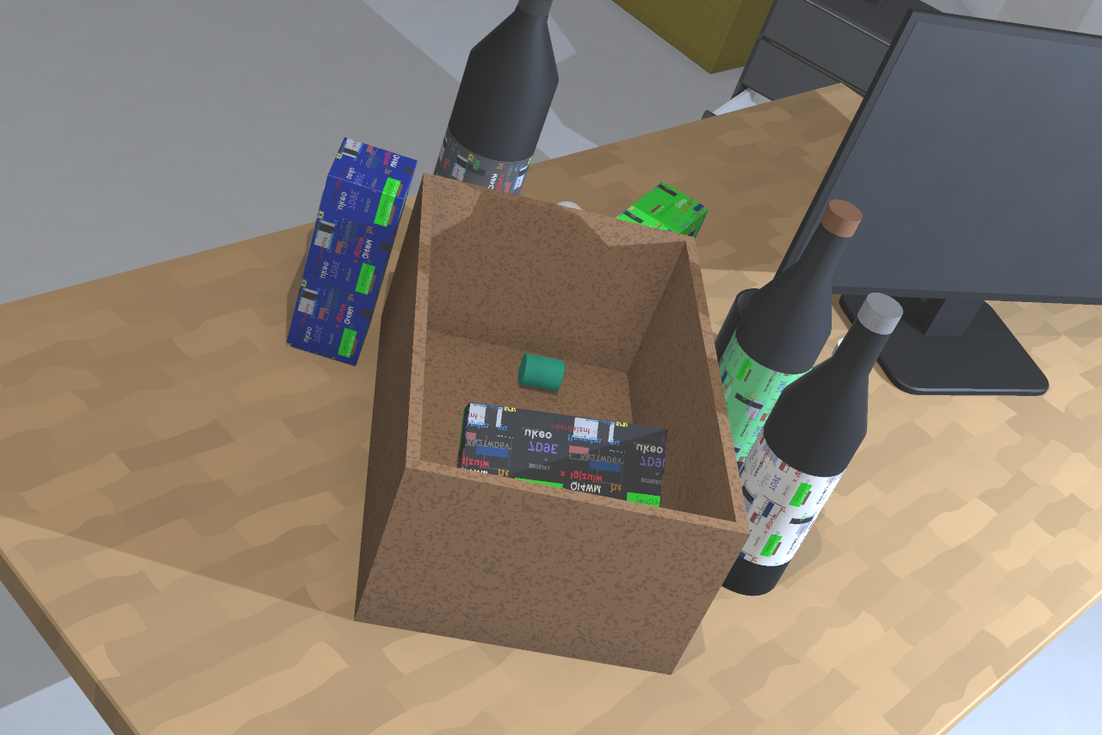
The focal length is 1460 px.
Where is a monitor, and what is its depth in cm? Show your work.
Position in the image: (969, 195)
Opposite edges: (892, 382), (1067, 31)
Span in pixels = sqrt((1067 - 892)^2 + (382 - 31)^2) = 392 px
Actual span ≈ 40.6 cm
Distance from the camera = focal length * actual span / span in pixels = 1460 * 40.6 / 392 = 151.2 cm
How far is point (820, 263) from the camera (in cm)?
123.2
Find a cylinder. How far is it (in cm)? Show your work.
Position in the image: (541, 372)
Opposite edges: (519, 367), (562, 376)
Span in pixels = sqrt((562 - 519)^2 + (376 - 367)^2) = 44 px
Actual span ≈ 4.2 cm
Distance from the camera = focal length * actual span / span in pixels = 1460 * 4.2 / 44 = 139.4 cm
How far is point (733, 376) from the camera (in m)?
1.30
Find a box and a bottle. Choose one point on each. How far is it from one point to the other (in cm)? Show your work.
Box: at (349, 250), depth ≈ 126.8 cm
Bottle: at (783, 329), depth ≈ 125.4 cm
Offset across the image ≈ 38.0 cm
Depth offset = 126.8 - 125.4 = 1.4 cm
Total distance = sqrt(offset across the image^2 + depth offset^2) = sqrt(38.0^2 + 1.4^2) = 38.0 cm
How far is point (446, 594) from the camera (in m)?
1.11
